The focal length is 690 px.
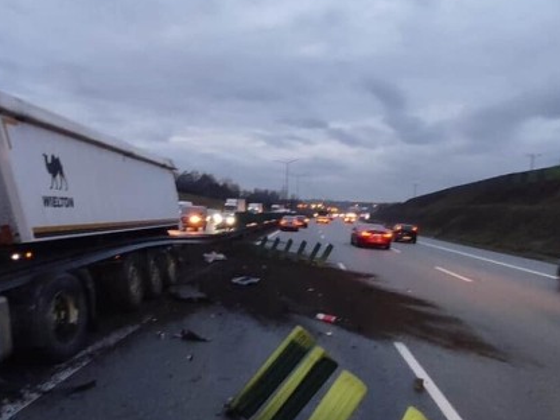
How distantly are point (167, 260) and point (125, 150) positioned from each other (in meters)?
3.42

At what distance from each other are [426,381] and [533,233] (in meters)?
45.4

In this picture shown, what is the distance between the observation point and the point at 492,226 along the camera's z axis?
196 ft

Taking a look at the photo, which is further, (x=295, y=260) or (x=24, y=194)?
(x=295, y=260)

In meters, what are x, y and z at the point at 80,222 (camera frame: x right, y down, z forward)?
(-2.60, 0.17, 8.78)

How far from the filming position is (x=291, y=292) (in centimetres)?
1479

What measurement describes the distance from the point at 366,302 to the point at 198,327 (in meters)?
4.60

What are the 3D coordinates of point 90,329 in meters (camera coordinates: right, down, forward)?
(-2.56, 1.61, 9.17)

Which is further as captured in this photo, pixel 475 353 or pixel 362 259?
pixel 362 259

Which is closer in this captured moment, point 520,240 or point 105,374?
point 105,374

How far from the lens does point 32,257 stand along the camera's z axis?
8182 millimetres

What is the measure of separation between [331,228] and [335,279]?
4972 cm

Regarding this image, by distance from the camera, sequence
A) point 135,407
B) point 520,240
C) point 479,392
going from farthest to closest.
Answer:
point 520,240 → point 479,392 → point 135,407

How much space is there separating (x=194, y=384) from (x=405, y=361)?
2.85m

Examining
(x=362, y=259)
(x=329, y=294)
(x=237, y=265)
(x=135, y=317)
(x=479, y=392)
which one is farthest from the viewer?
(x=362, y=259)

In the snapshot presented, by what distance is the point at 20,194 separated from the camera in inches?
267

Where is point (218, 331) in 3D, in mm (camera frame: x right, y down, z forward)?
(-900, 1768, 10026)

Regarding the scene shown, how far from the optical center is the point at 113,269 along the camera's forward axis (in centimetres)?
1074

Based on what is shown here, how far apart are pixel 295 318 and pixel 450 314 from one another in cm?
308

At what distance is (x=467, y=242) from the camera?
5260 cm

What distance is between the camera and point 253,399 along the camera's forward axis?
5701 millimetres

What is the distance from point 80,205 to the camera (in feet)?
28.8

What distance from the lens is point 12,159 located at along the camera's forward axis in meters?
6.70
